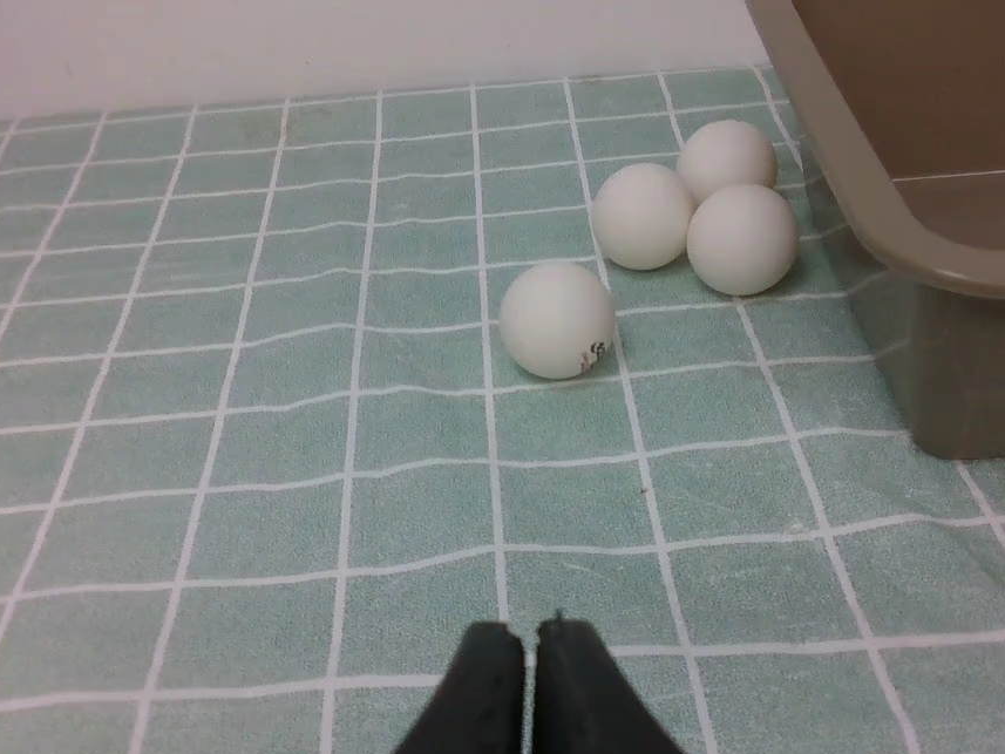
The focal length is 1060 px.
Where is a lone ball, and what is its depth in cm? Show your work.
Pixel: (557, 320)
Endpoints: (541, 263), (572, 378)
Apparent size = √((572 − 541)² + (378 − 263)²) = 119 px
Actual size ≈ 4.0 cm
Distance = focal length × actual size ÷ apparent size = 1060 × 4.0 ÷ 119 = 35.6 cm
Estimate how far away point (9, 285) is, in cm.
43.8
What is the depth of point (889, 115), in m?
0.443
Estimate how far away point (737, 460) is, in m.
0.329
